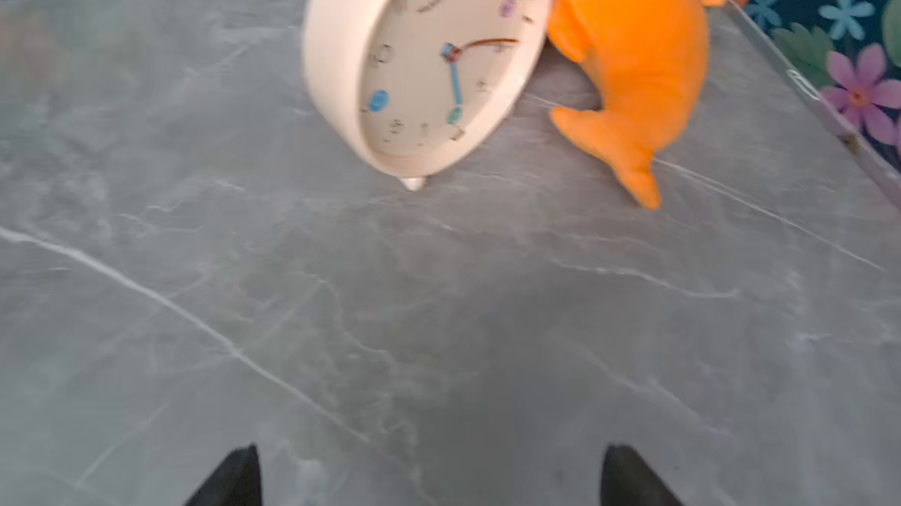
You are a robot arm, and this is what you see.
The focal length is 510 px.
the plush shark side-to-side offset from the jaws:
10 cm to the right
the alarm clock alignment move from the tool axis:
0 cm to the right; 4 cm up
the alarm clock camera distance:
23 cm
